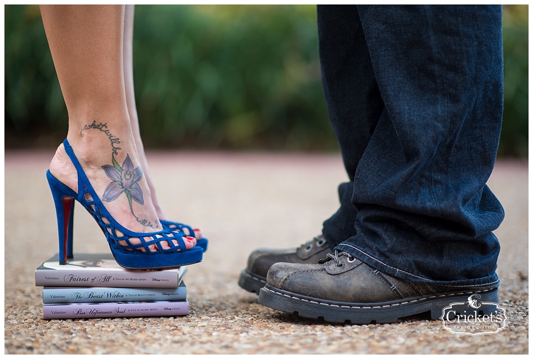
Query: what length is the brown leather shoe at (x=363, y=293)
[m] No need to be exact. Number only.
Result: 0.32
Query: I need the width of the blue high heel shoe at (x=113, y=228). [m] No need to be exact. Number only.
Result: 0.10
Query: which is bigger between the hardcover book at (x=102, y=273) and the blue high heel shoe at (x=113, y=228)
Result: blue high heel shoe
